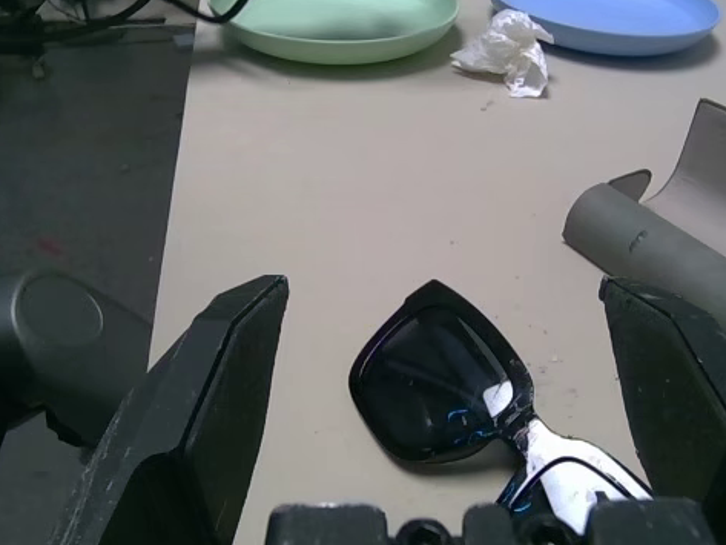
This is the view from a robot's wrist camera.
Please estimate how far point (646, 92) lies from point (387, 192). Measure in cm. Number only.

22.9

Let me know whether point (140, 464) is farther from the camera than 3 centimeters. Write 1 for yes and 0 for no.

1

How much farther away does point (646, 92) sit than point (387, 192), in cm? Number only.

10.7

